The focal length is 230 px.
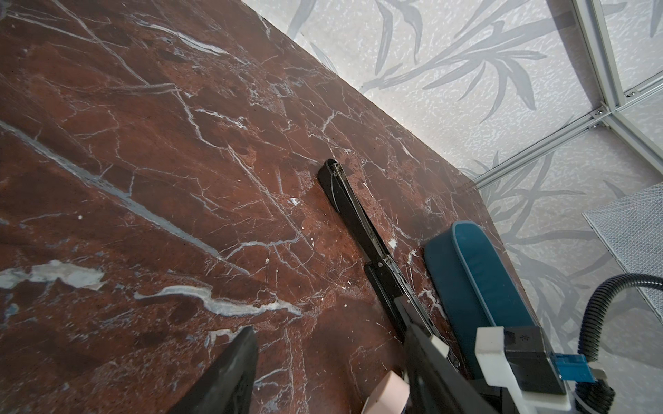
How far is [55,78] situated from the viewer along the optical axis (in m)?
0.182

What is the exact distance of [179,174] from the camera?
20.8 centimetres

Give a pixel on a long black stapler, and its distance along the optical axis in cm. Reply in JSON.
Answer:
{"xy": [355, 218], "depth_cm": 29.7}

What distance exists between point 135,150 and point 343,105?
1.204ft

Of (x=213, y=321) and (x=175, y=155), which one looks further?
(x=175, y=155)

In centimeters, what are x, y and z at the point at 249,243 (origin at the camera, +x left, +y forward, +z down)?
(7.6, 21.9, 3.3)

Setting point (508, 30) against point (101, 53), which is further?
point (508, 30)

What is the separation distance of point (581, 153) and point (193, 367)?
3.400ft

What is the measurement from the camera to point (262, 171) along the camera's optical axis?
0.268 metres

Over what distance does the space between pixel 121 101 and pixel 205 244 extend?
142 mm

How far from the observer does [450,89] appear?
0.615 meters

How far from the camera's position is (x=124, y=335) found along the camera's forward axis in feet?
0.468

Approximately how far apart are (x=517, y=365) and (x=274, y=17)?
59.9cm

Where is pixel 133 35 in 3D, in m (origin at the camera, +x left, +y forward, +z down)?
(0.207, 0.244, -0.167)

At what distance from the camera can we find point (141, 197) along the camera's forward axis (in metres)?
0.182

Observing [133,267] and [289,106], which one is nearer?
[133,267]

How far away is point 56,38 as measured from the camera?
196 mm

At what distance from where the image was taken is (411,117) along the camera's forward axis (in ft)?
2.198
